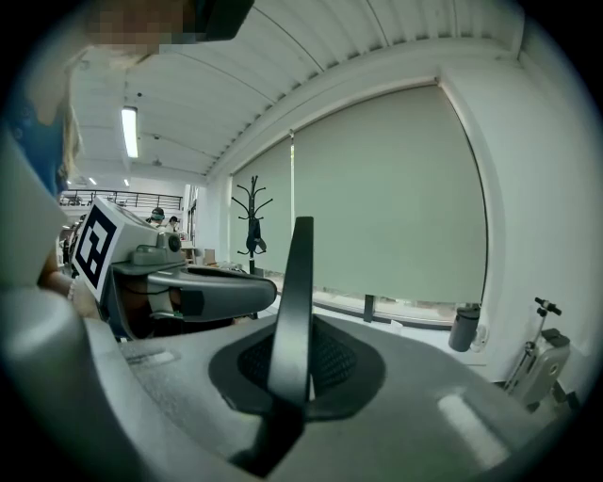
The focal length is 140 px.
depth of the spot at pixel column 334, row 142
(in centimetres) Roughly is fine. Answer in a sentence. From the lens, the spot at pixel column 334, row 142 is about 143 cm away.
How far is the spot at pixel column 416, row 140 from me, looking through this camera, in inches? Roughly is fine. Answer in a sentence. Along the camera's viewing axis, the spot at pixel column 416, row 140 is 36 in out.
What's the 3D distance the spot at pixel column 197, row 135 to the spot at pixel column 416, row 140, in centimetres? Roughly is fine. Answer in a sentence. The direct distance between the spot at pixel column 197, row 135 and the spot at pixel column 416, row 140 works out to 337 cm.
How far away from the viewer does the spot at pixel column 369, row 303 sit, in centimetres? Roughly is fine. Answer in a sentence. The camera sees the spot at pixel column 369, row 303 at a depth of 123 cm.
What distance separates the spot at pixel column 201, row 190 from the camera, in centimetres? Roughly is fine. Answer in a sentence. Along the camera's viewing axis, the spot at pixel column 201, row 190 is 389 cm out.
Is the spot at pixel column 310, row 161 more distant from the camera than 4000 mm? no
